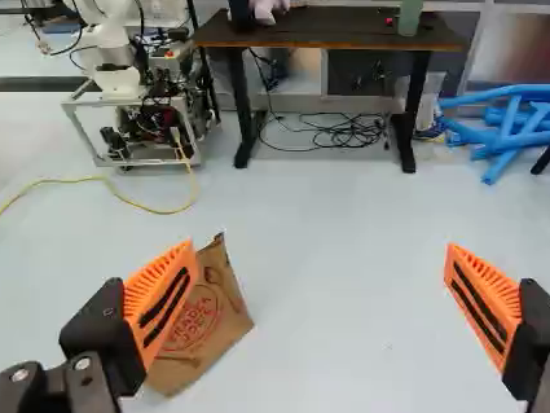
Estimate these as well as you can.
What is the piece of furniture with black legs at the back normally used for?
Working at or putting things on
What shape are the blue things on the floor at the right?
They are long, thin tubes.
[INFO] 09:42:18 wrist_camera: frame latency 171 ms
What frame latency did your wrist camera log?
171 ms
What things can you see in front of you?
I can see a brown paper bag, a desk, tangled black cables, a yellow cable, blue tubes and a white robot on a metal frame.
how far between the dark table located at 334,29 and the bag located at 206,325
Report lengths in m. A rough figure will do. Number only.
1.2
